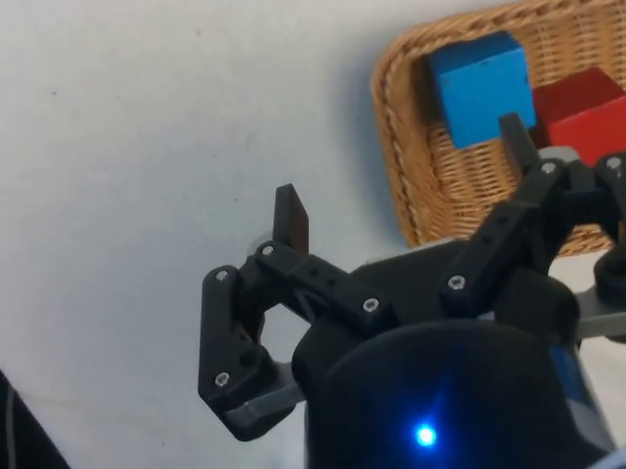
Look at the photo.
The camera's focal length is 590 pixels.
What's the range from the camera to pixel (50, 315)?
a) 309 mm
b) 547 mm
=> b)
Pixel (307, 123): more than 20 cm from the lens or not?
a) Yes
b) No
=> a)
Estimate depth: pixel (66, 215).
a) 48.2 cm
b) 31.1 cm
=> a)
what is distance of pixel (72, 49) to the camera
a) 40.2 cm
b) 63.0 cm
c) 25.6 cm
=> a)
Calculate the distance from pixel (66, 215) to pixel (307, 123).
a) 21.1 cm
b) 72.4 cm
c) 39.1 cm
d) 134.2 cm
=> a)
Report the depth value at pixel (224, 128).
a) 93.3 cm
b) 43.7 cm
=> b)
